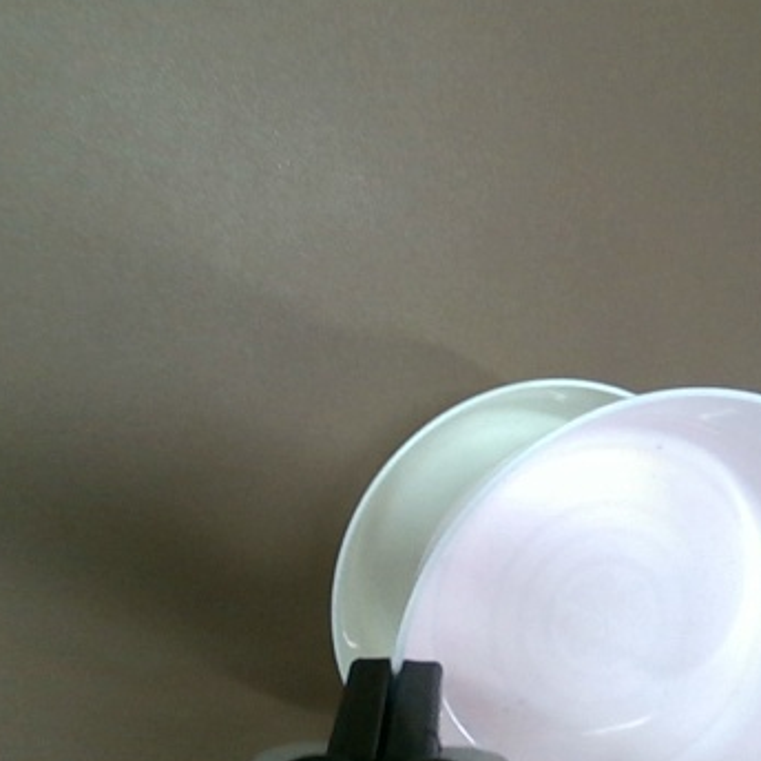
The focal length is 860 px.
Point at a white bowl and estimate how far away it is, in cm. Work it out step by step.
Location: (463, 445)
Endpoints: (332, 620), (553, 378)
Apparent size = sqrt((553 - 332)^2 + (620 - 378)^2) = 328 px
Real size: about 9.8 cm
Distance from the camera = focal length * real size / apparent size = 860 * 9.8 / 328 = 25.7 cm
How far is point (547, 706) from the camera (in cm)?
20.4
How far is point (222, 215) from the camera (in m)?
0.245
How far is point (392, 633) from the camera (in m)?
0.248
